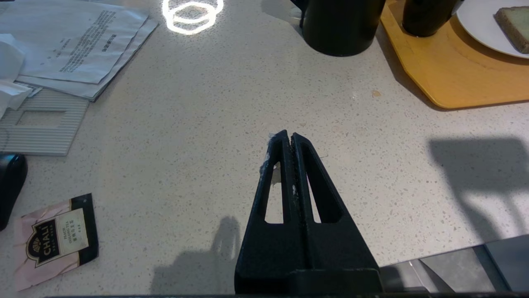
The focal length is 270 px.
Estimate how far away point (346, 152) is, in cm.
38.0
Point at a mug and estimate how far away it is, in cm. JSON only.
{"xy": [339, 23], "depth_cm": 42.0}
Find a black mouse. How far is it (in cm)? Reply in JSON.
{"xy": [13, 164], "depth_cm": 36.0}
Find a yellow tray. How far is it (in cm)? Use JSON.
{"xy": [467, 75], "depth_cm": 44.1}
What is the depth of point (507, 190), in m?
0.350
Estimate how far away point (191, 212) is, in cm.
34.1
